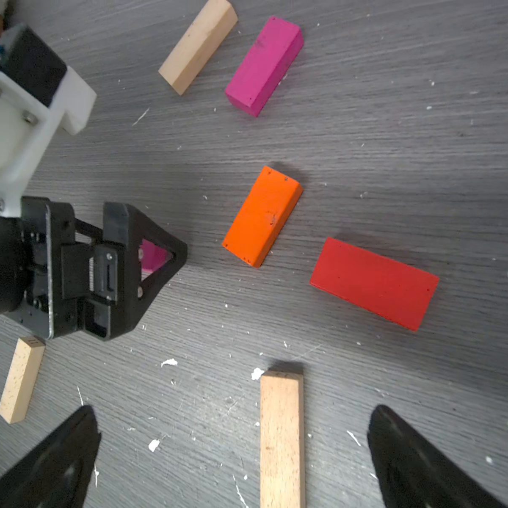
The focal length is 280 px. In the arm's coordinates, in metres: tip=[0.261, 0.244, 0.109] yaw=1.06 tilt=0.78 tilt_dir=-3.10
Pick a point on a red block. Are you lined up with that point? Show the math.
Red block: pixel (373, 281)
Going straight down, the gripper lands at: (310, 368)
Offset right in the image ~ 0.040 m
Offset up in the image ~ 0.049 m
Image right, in the arm's axes = (cos(yaw), sin(yaw)) = (cos(1.06), sin(1.06)) = (0.489, 0.872)
Image up, in the arm's axes = (-sin(yaw), cos(yaw)) = (-0.872, 0.489)
Move = offset right * image right + offset up * image up = 0.040 * (0.489, 0.872) + 0.049 * (-0.872, 0.489) = (-0.023, 0.059) m
Goal = tip + move = (0.261, 0.244) + (-0.023, 0.059) = (0.238, 0.303) m
Distance to move = sqrt((-0.023)**2 + 0.059**2) = 0.063 m
Lined up (within 0.02 m)? 0.063 >= 0.02, so no
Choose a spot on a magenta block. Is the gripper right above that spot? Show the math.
Magenta block: pixel (280, 41)
Going straight down, the gripper lands at: (310, 368)
Offset right in the image ~ -0.008 m
Offset up in the image ~ 0.208 m
Image right, in the arm's axes = (cos(yaw), sin(yaw)) = (cos(1.06), sin(1.06)) = (0.489, 0.872)
Image up, in the arm's axes = (-sin(yaw), cos(yaw)) = (-0.872, 0.489)
Move = offset right * image right + offset up * image up = -0.008 * (0.489, 0.872) + 0.208 * (-0.872, 0.489) = (-0.185, 0.095) m
Goal = tip + move = (0.261, 0.244) + (-0.185, 0.095) = (0.076, 0.339) m
Distance to move = sqrt((-0.185)**2 + 0.095**2) = 0.208 m
Lined up (within 0.02 m)? 0.208 >= 0.02, so no
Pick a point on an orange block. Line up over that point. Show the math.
Orange block: pixel (277, 191)
Going straight down, the gripper lands at: (310, 368)
Offset right in the image ~ -0.014 m
Offset up in the image ~ 0.107 m
Image right, in the arm's axes = (cos(yaw), sin(yaw)) = (cos(1.06), sin(1.06)) = (0.489, 0.872)
Image up, in the arm's axes = (-sin(yaw), cos(yaw)) = (-0.872, 0.489)
Move = offset right * image right + offset up * image up = -0.014 * (0.489, 0.872) + 0.107 * (-0.872, 0.489) = (-0.100, 0.040) m
Goal = tip + move = (0.261, 0.244) + (-0.100, 0.040) = (0.161, 0.284) m
Distance to move = sqrt((-0.100)**2 + 0.040**2) = 0.108 m
Lined up already (within 0.02 m)? 0.108 >= 0.02, so no
